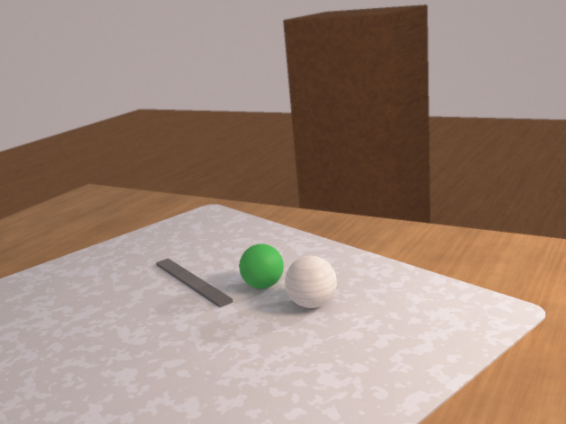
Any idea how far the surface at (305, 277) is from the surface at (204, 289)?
110 millimetres.
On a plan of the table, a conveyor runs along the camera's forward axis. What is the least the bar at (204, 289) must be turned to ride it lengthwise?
35°.
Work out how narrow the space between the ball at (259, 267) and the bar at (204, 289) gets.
20 millimetres.
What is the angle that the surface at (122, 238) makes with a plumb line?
87°.
